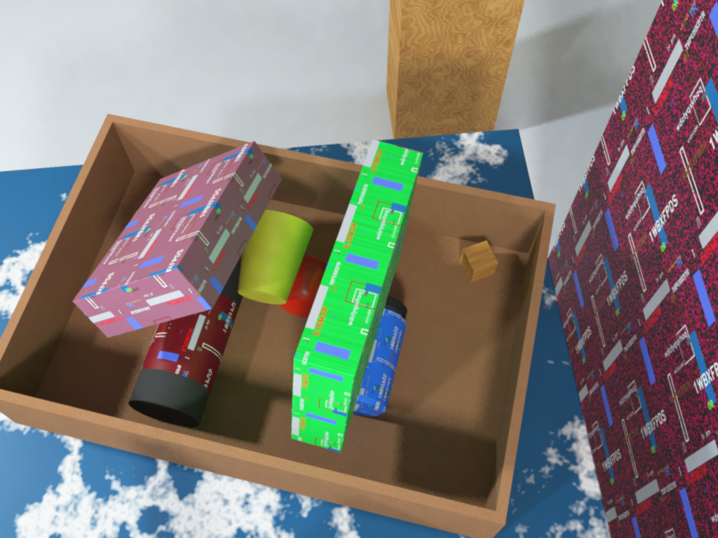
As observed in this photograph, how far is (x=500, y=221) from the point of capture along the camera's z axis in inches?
41.72

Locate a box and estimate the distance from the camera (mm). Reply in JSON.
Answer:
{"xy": [181, 243], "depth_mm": 848}

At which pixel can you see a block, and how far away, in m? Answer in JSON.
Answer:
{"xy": [478, 261], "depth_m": 1.069}

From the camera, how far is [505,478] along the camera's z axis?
861 millimetres

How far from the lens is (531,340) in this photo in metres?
0.931

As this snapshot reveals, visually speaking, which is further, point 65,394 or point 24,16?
point 24,16

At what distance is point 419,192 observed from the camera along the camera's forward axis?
104.6 cm

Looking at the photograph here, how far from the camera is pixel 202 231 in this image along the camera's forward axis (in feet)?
2.794

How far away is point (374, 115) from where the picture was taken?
204.6cm

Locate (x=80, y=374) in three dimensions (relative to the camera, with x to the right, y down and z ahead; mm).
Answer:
(-357, 136, 1039)

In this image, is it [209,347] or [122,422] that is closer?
[122,422]

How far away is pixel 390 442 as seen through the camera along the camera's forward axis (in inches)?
39.25

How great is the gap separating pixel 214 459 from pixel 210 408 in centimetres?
11.8

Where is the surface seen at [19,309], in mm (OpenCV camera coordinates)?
(-400, 47, 952)

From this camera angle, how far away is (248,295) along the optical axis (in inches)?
38.59

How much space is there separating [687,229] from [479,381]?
320 millimetres

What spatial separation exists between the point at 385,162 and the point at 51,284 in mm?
451

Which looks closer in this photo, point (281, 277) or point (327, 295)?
point (327, 295)

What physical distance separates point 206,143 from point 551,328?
51.6 cm
